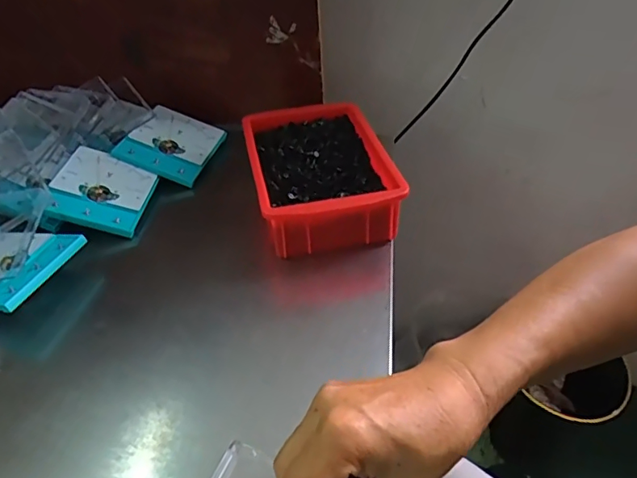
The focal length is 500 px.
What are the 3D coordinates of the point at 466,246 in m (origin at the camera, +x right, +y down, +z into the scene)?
(0.273, 0.014, 0.925)

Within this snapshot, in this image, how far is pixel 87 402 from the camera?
36.4 cm

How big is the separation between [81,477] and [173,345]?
0.110 metres

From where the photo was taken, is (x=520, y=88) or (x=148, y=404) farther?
(x=520, y=88)

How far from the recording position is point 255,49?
1.961 ft

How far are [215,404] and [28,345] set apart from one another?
177mm

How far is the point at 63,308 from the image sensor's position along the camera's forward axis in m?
0.439

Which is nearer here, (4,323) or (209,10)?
(4,323)

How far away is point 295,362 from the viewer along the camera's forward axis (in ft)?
1.274

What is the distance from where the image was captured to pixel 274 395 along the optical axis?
1.198 feet

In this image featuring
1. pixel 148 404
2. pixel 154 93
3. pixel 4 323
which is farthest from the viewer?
pixel 154 93

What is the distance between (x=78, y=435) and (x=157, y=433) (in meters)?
0.055

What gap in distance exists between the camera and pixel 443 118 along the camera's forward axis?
0.797 meters

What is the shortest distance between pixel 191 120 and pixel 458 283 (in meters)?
0.578

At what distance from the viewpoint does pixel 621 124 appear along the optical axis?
2.790 ft

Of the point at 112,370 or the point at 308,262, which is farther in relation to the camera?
the point at 308,262

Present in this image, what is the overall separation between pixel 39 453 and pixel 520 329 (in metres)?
0.323

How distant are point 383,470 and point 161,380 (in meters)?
0.197

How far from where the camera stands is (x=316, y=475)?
0.239 metres

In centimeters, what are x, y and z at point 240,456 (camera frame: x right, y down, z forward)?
(-5.0, 14.0, 32.2)

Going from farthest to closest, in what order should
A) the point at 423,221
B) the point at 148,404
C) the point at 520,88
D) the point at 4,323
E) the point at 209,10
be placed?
1. the point at 423,221
2. the point at 520,88
3. the point at 209,10
4. the point at 4,323
5. the point at 148,404

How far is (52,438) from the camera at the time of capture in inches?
13.57

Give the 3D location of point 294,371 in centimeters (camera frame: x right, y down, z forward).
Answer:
(-1.8, 10.1, 38.2)
